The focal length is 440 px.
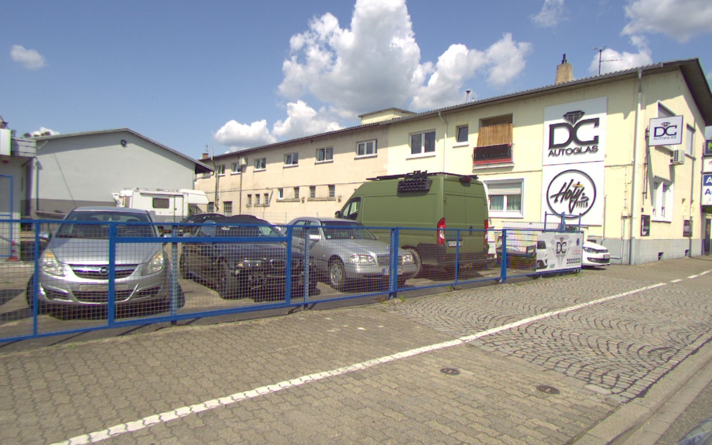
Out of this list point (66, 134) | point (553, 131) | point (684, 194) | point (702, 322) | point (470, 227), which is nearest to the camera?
point (702, 322)

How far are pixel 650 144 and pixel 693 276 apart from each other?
5.86 metres

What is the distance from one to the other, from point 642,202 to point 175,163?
29.8 m

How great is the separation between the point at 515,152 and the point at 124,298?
62.9 feet

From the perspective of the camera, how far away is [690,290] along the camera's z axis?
10804 millimetres

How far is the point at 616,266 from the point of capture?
16.6 metres

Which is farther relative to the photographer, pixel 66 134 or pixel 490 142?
pixel 66 134

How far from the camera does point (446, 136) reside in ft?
78.4

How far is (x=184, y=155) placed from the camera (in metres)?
33.7

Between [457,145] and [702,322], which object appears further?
[457,145]

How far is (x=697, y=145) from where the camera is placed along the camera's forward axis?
77.7 ft

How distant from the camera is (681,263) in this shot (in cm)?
1816

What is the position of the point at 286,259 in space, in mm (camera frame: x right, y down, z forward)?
(-998, 503, 6237)

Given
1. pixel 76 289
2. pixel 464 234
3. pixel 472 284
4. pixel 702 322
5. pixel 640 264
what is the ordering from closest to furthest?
pixel 76 289
pixel 702 322
pixel 464 234
pixel 472 284
pixel 640 264

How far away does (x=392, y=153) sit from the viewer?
26.9 metres

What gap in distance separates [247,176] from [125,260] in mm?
34839

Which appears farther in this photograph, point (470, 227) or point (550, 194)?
point (550, 194)

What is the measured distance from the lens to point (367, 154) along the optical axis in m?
28.6

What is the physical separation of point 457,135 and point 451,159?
124cm

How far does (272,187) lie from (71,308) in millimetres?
31355

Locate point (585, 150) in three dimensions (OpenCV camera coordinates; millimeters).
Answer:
(9521, -2870, 18986)

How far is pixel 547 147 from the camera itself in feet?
66.1

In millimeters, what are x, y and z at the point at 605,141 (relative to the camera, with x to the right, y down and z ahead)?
(10031, -3139, 18462)
